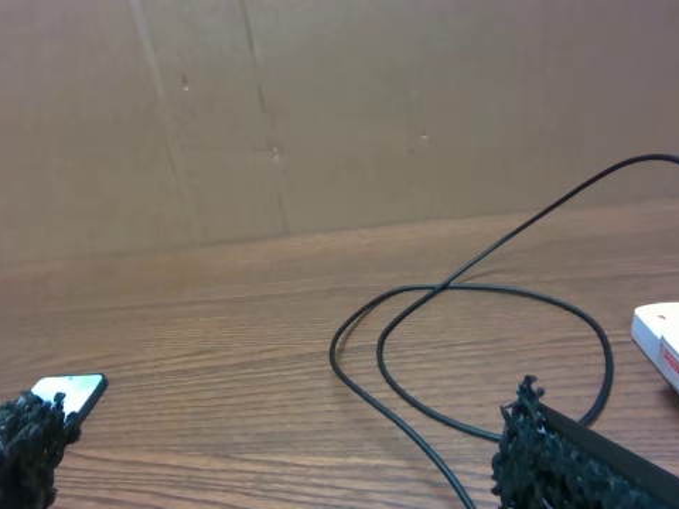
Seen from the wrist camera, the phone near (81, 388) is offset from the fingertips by 191 mm to the left.
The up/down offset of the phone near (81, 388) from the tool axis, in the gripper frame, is 218 mm down.
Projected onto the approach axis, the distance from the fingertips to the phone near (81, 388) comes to 259 mm.
